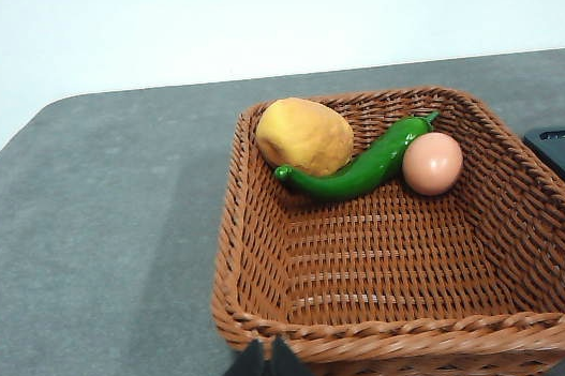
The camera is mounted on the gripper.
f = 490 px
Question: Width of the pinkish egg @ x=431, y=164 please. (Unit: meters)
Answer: 0.04 meters

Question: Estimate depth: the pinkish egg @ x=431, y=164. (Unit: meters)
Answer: 0.35 meters

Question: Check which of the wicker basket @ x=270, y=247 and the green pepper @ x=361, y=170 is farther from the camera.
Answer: the green pepper

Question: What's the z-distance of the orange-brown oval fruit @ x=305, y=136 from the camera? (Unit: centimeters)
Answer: 35 centimeters

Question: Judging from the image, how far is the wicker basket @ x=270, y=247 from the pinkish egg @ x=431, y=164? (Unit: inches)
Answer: 5 inches

